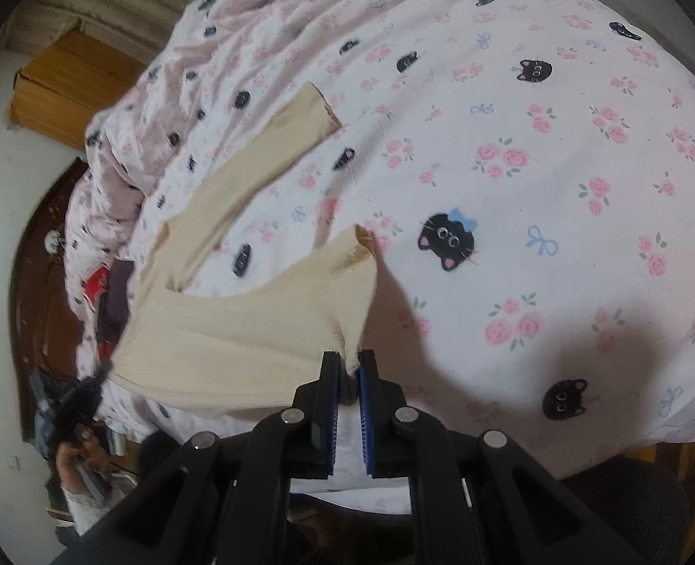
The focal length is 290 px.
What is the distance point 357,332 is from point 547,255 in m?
0.107

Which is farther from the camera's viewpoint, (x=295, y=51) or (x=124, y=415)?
(x=124, y=415)

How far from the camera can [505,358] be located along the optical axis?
126 millimetres

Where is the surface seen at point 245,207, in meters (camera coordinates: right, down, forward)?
(-0.111, -0.082, 0.292)

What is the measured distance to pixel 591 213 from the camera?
10.5 cm

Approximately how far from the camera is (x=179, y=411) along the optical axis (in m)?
0.282

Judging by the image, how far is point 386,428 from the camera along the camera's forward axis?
0.250ft

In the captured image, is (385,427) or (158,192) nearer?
(385,427)

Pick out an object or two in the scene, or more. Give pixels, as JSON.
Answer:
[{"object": "wooden cabinet", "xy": [68, 90]}]

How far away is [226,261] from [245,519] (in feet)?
0.883

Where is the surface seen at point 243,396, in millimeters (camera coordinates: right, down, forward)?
(-79, 87, 198)

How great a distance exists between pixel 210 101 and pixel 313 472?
55.1 centimetres

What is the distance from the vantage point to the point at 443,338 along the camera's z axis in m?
0.144

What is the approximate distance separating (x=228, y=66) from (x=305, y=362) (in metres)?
0.476

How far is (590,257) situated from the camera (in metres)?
0.105

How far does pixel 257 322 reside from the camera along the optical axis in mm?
203

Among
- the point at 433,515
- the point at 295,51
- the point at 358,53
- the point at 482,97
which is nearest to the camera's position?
the point at 433,515

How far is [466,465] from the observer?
0.206 ft
